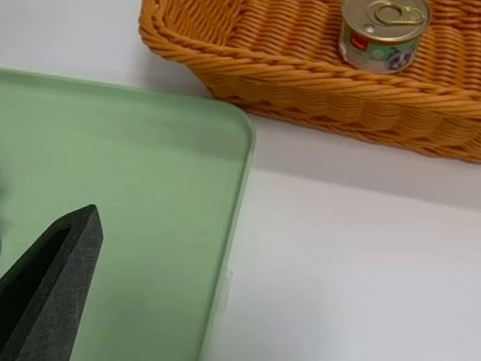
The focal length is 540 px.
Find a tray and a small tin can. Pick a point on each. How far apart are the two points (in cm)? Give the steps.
Tray: at (78, 142), depth ≈ 39.8 cm
Small tin can: at (383, 8), depth ≈ 40.6 cm
Offset across the image ≈ 24.8 cm
Depth offset = 40.6 - 39.8 = 0.8 cm
Straight-line distance = sqrt(offset across the image^2 + depth offset^2) = sqrt(24.8^2 + 0.8^2) = 24.8 cm
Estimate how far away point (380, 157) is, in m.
0.40
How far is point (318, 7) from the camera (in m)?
0.46
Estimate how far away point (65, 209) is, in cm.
37.0
